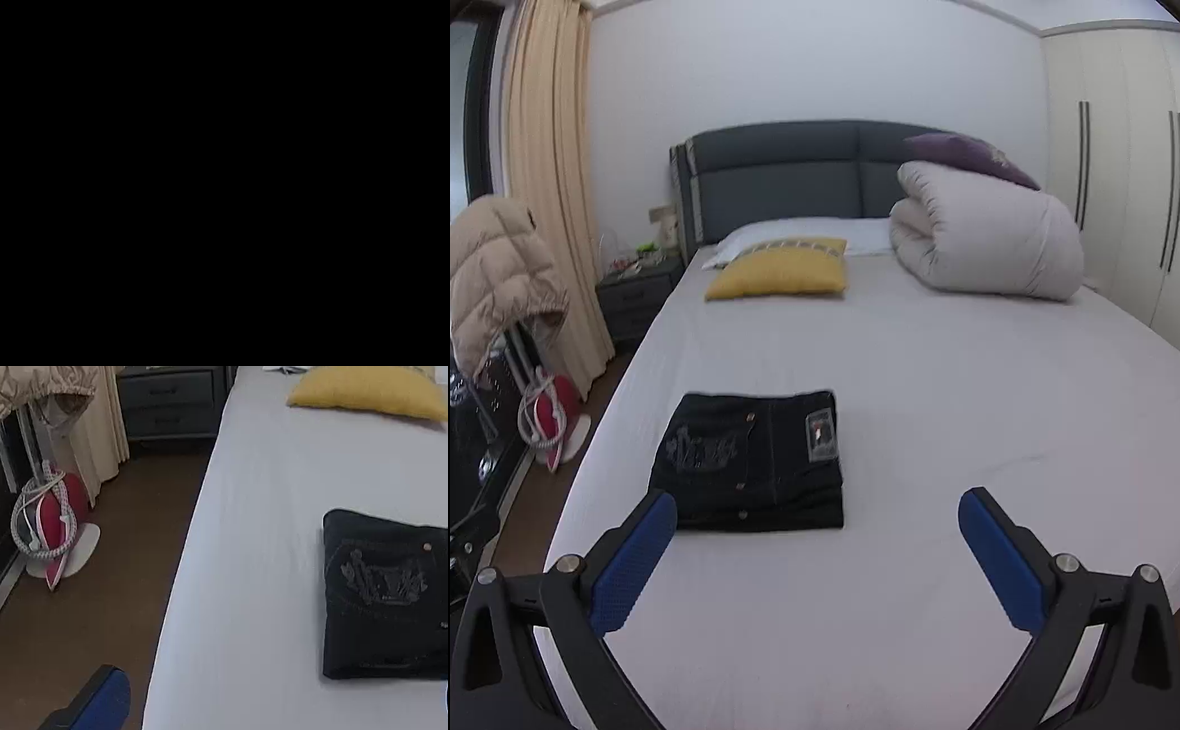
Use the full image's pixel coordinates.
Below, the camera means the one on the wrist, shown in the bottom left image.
Query: How far back from the lens is the spot at 166,373?
Result: About 1.54 m.
Query: How far back from the lens is the spot at 33,370?
Result: About 0.94 m.
Query: How far back from the lens is the spot at 446,725?
Result: About 0.19 m.
Query: How far back from the lens is the spot at 110,394?
Result: About 1.60 m.
Query: How far back from the lens is the spot at 177,415?
Result: About 1.66 m.
Query: How far back from the lens is the spot at 109,417?
Result: About 1.64 m.
Query: Looking at this photo, what's the depth of the spot at 186,396?
Result: About 1.59 m.
Query: Work out how far the spot at 33,370 is from the spot at 109,417.
Result: About 0.71 m.
